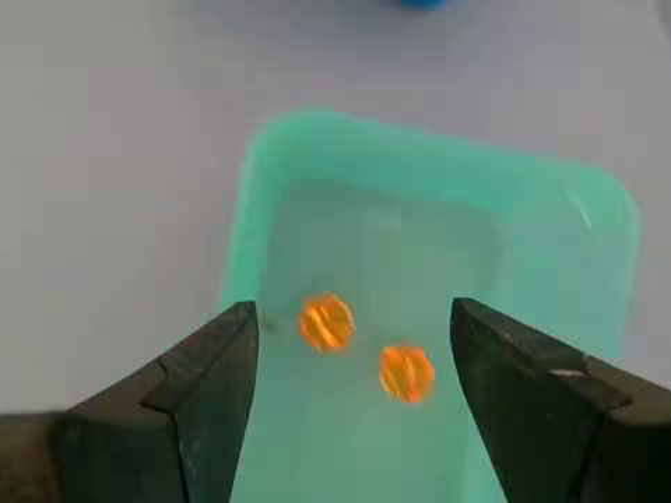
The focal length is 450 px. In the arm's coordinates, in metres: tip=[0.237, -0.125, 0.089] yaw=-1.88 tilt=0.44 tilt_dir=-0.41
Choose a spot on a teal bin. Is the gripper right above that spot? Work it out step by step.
Teal bin: pixel (592, 239)
Where the gripper would land: (326, 310)
Error right in the picture ≈ 0.091 m
Error up in the picture ≈ 0.027 m
Picture right, in the arm's axes = (cos(yaw), sin(yaw)) = (cos(-1.88), sin(-1.88)) = (-0.304, -0.953)
Picture up, in the arm's axes = (-sin(yaw), cos(yaw)) = (0.953, -0.304)
Move = error right · picture right + error up · picture up = 0.091 · (-0.304, -0.953) + 0.027 · (0.953, -0.304) = (-0.002, -0.095) m
Goal = tip + move = (0.237, -0.125) + (-0.002, -0.095) = (0.235, -0.220) m
Length of the move = √((-0.002)² + (-0.095)²) = 0.095 m
Lined up (within 0.02 m)? 0.095 ≥ 0.02, so no
